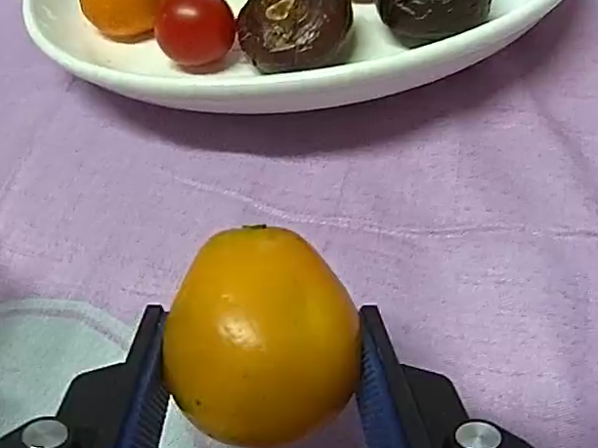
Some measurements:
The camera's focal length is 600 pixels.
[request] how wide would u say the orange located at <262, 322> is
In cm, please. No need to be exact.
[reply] 4 cm
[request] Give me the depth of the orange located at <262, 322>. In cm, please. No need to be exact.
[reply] 10 cm
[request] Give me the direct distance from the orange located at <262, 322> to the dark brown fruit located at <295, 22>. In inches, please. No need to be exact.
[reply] 5 in
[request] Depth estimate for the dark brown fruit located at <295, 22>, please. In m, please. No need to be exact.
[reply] 0.20 m
